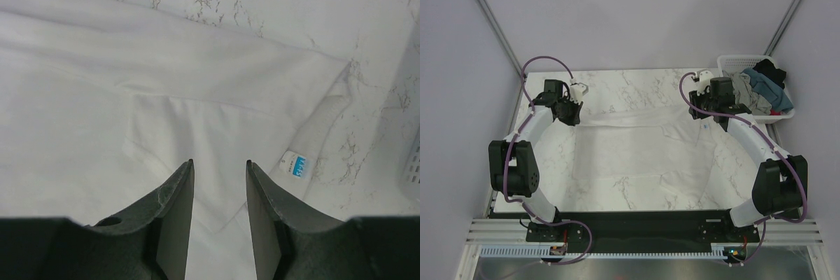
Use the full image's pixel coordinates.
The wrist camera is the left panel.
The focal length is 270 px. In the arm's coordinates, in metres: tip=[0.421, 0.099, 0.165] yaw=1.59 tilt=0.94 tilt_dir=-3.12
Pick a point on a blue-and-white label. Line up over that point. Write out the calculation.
Blue-and-white label: pixel (297, 165)
Where the gripper would land: (220, 159)
Error right in the image ≈ 0.084 m
Error up in the image ≈ -0.007 m
Image right, in the arm's axes = (cos(yaw), sin(yaw)) = (cos(1.59), sin(1.59)) = (-0.019, 1.000)
Image up, in the arm's axes = (-sin(yaw), cos(yaw)) = (-1.000, -0.019)
Move = error right × image right + error up × image up = 0.084 × (-0.019, 1.000) + (-0.007) × (-1.000, -0.019) = (0.005, 0.084) m
New position = tip + move = (0.421, 0.099) + (0.005, 0.084) = (0.426, 0.183) m
Length of the move = √(0.005² + 0.084²) = 0.084 m
Lined up already (within 0.02 m)? 0.084 ≥ 0.02, so no
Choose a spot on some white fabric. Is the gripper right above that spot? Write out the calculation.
White fabric: pixel (141, 88)
Where the gripper would land: (220, 159)
Error right in the image ≈ -0.088 m
Error up in the image ≈ 0.080 m
Image right, in the arm's axes = (cos(yaw), sin(yaw)) = (cos(1.59), sin(1.59)) = (-0.019, 1.000)
Image up, in the arm's axes = (-sin(yaw), cos(yaw)) = (-1.000, -0.019)
Move = error right × image right + error up × image up = -0.088 × (-0.019, 1.000) + 0.080 × (-1.000, -0.019) = (-0.078, -0.090) m
New position = tip + move = (0.421, 0.099) + (-0.078, -0.090) = (0.343, 0.009) m
Length of the move = √((-0.078)² + (-0.090)²) = 0.119 m
Lined up (within 0.02 m)? 0.119 ≥ 0.02, so no
